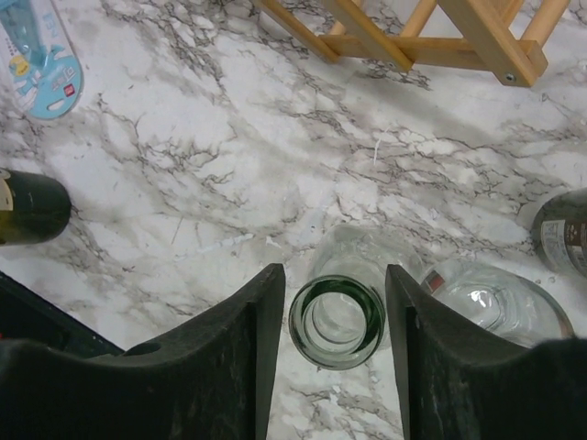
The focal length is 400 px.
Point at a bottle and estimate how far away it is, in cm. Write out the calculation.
Position in the image: (15, 202)
Edges: (15, 171), (15, 243)
Size in pixels = 243 − 171 = 72 px
True size ≈ 6.7 cm
Depth = focal length × true size ÷ size in pixels = 400 × 6.7 ÷ 72 = 37.2 cm
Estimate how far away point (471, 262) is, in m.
0.367
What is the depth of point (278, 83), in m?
0.391
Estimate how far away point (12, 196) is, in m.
0.352
